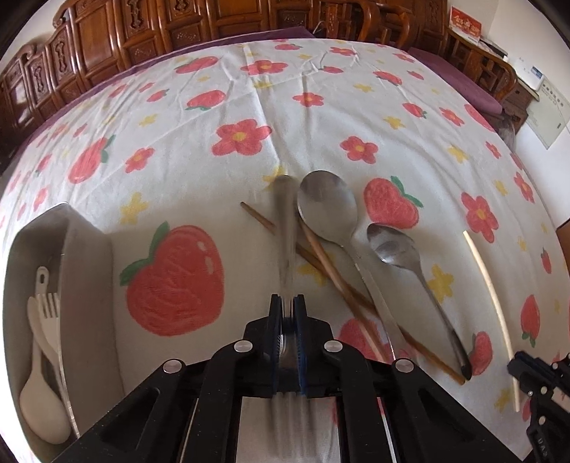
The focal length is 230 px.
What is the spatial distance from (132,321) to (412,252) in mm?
202

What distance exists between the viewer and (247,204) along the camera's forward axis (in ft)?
0.538

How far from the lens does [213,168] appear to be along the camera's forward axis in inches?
7.15

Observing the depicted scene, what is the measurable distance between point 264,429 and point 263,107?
0.922ft

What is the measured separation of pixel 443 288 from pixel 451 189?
103mm

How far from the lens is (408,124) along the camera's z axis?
0.717ft

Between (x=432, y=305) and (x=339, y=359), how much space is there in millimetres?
102

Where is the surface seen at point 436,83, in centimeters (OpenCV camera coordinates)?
(29.2, -29.6, 30.5)

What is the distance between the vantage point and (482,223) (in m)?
0.160

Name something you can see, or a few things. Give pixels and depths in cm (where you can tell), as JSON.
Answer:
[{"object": "metal utensil", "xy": [286, 229], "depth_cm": 15.3}, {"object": "large metal spoon", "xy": [327, 207], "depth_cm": 15.3}, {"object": "white fork", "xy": [50, 311]}, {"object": "smaller metal spoon", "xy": [394, 245], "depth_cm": 14.6}, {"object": "grey tray", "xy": [87, 282]}, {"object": "white plastic spoon", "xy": [41, 397]}]

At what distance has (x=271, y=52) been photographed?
1.048 feet

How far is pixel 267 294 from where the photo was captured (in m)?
0.135

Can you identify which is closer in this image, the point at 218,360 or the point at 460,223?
the point at 218,360

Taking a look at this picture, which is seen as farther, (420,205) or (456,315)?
(420,205)

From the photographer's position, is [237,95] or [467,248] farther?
[237,95]

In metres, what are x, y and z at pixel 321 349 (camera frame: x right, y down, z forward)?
(0.013, 0.044, 0.077)

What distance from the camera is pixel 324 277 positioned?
0.139 meters

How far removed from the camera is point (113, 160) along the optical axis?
0.647 feet
